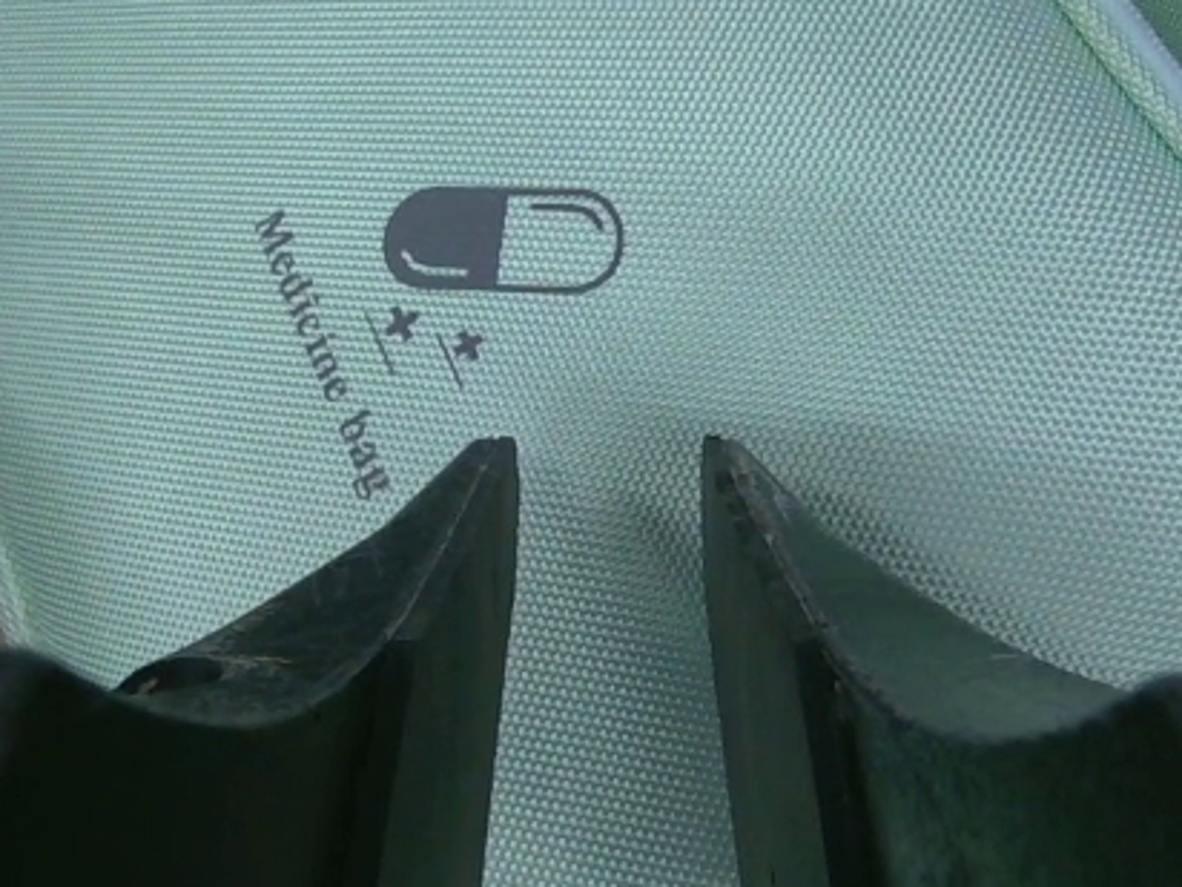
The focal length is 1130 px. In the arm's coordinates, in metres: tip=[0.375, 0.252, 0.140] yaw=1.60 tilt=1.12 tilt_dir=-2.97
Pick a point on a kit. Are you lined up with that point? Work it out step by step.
Kit: at (821, 24)
Going straight down, the gripper lands at: (637, 475)
Offset right in the picture ≈ 0.030 m
Offset up in the picture ≈ 0.066 m
Picture right, in the arm's axes = (cos(yaw), sin(yaw)) = (cos(1.60), sin(1.60)) = (-0.029, 1.000)
Picture up, in the arm's axes = (-sin(yaw), cos(yaw)) = (-1.000, -0.029)
Move = offset right × picture right + offset up × picture up = 0.030 × (-0.029, 1.000) + 0.066 × (-1.000, -0.029) = (-0.067, 0.028) m
Goal = tip + move = (0.375, 0.252) + (-0.067, 0.028) = (0.308, 0.280) m
Distance to move = √((-0.067)² + 0.028²) = 0.073 m
Lined up (within 0.02 m)? 0.073 ≥ 0.02, so no
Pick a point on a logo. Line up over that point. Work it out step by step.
Logo: at (500, 236)
Going straight down, the gripper lands at: (637, 475)
Offset right in the picture ≈ -0.022 m
Offset up in the picture ≈ 0.038 m
Picture right, in the arm's axes = (cos(yaw), sin(yaw)) = (cos(1.60), sin(1.60)) = (-0.029, 1.000)
Picture up, in the arm's axes = (-sin(yaw), cos(yaw)) = (-1.000, -0.029)
Move = offset right × picture right + offset up × picture up = -0.022 × (-0.029, 1.000) + 0.038 × (-1.000, -0.029) = (-0.037, -0.023) m
Goal = tip + move = (0.375, 0.252) + (-0.037, -0.023) = (0.338, 0.229) m
Distance to move = √((-0.037)² + (-0.023)²) = 0.044 m
Already lined up (within 0.02 m)? 0.044 ≥ 0.02, so no
